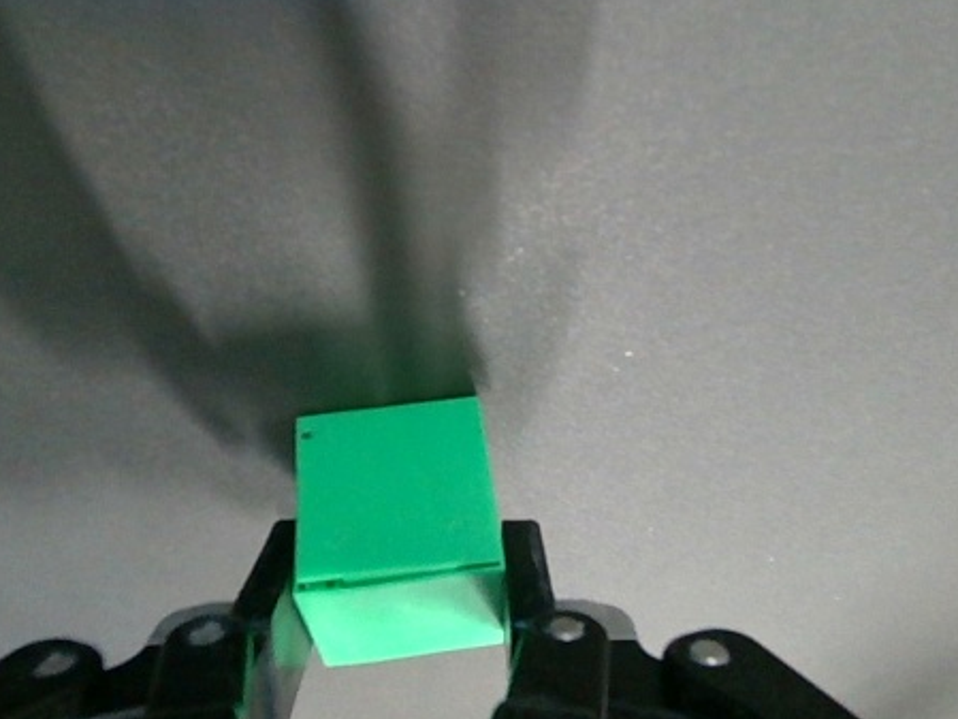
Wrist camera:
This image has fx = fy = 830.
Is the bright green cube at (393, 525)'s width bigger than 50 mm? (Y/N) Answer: N
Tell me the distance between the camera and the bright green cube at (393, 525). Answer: Roughly 137 mm
